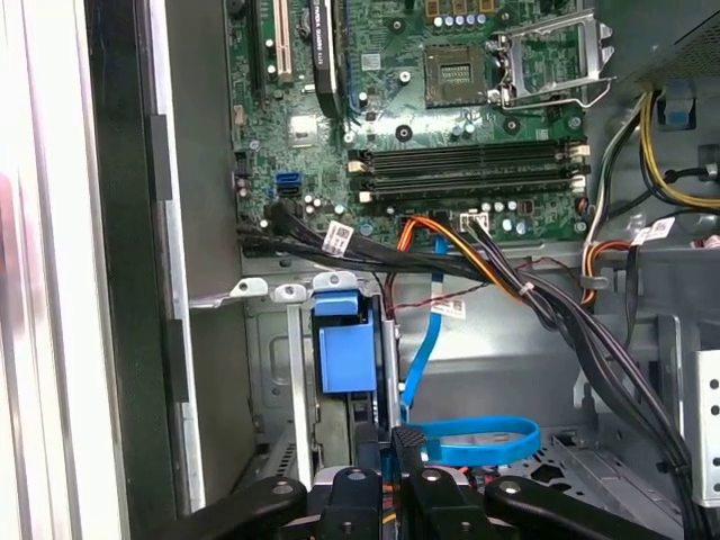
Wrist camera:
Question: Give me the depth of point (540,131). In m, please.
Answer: 0.310 m

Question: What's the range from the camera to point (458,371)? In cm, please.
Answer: 33.5 cm

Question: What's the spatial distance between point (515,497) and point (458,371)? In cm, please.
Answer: 23.3 cm

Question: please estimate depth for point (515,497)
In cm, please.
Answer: 10.6 cm

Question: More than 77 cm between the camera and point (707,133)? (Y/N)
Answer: N

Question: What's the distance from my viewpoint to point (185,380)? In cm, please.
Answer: 16.9 cm

